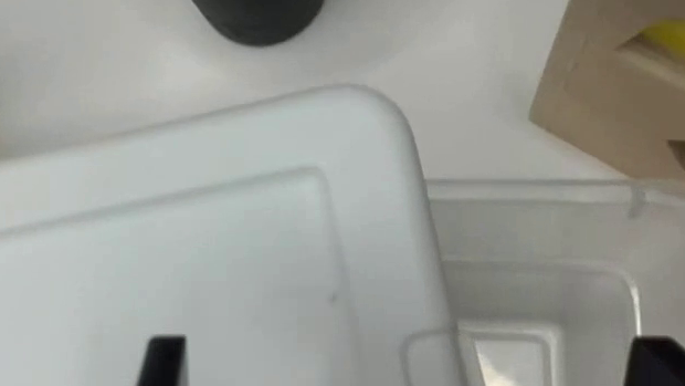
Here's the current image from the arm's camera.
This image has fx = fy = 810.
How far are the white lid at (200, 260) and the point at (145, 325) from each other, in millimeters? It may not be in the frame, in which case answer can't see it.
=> approx. 21 mm
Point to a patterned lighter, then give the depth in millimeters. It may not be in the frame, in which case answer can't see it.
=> can't see it
